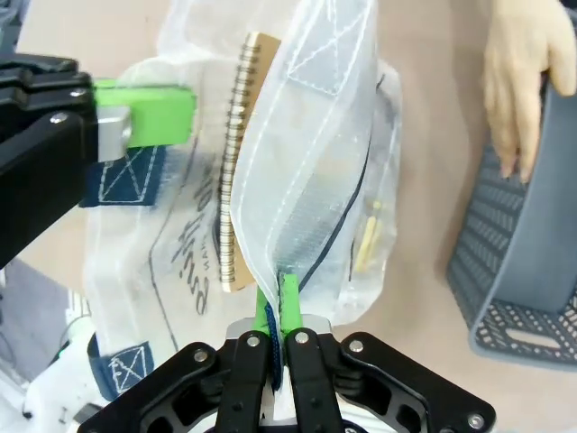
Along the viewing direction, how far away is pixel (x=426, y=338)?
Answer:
approximately 0.365 metres
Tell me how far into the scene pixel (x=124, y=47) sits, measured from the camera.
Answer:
approximately 0.351 metres
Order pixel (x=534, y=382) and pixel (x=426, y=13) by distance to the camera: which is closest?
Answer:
pixel (x=426, y=13)
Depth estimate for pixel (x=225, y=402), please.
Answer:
approximately 0.075 metres
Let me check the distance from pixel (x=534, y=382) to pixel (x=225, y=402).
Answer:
approximately 0.515 metres
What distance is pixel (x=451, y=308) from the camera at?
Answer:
approximately 0.351 metres
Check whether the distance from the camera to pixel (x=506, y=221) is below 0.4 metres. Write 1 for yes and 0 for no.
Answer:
1
